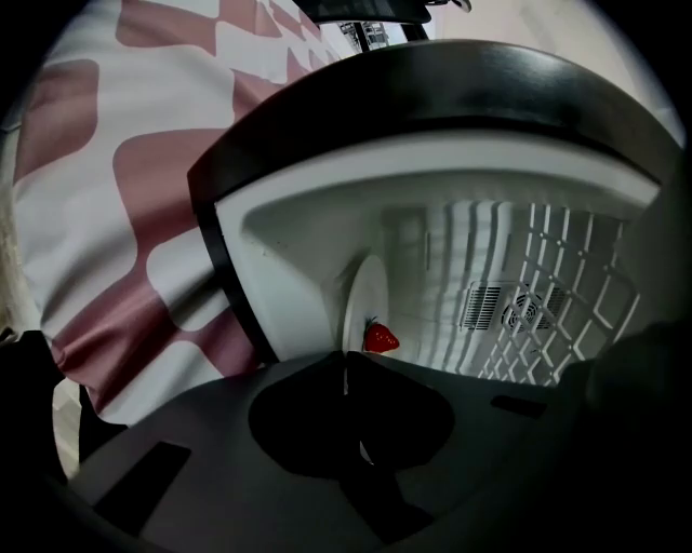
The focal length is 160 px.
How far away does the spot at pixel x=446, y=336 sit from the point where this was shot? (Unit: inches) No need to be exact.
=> 10
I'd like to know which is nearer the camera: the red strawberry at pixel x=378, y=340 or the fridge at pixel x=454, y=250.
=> red strawberry
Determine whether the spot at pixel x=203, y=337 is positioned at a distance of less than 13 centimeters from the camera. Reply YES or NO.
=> YES
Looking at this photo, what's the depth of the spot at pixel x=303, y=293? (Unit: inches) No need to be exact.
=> 3
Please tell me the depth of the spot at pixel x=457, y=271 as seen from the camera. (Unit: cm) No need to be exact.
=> 21
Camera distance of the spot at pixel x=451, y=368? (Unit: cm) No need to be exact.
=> 28
